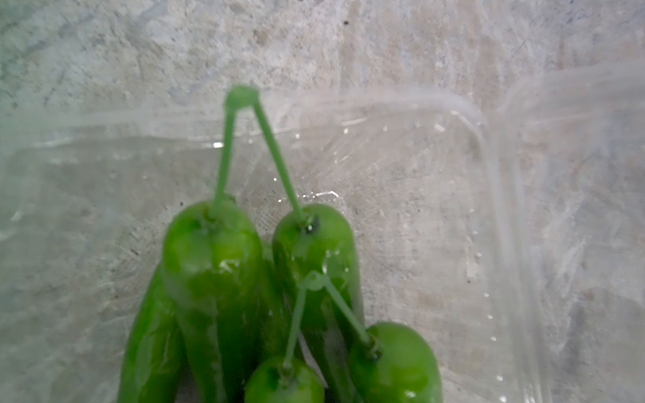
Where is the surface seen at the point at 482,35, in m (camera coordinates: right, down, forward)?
(0.079, -0.078, 0.174)

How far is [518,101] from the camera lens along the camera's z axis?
7.02 inches

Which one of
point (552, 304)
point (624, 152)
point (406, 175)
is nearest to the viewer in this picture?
point (406, 175)

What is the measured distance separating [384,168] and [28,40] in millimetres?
139

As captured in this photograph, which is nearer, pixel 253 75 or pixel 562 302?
pixel 253 75

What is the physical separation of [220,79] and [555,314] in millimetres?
196

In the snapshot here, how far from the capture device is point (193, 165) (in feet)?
0.362

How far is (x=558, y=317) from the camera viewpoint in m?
0.172

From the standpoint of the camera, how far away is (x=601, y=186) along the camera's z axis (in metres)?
0.195

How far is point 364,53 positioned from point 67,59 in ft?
0.381

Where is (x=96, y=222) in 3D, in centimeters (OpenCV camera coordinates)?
(-7.8, 0.7, 9.5)

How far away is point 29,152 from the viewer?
9.0cm

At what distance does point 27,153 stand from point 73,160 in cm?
1.4

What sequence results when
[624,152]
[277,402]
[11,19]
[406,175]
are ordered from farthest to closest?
[624,152] > [406,175] > [11,19] > [277,402]

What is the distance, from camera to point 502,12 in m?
0.181

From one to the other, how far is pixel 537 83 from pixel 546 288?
0.334ft

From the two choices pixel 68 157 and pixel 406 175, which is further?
pixel 406 175

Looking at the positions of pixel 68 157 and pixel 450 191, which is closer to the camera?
pixel 68 157

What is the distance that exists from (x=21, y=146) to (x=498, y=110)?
0.675 ft

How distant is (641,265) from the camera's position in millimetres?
201

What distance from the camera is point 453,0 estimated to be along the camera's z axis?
0.554ft

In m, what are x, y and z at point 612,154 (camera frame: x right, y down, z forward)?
(0.163, -0.024, 0.201)

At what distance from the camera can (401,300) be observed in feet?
0.453
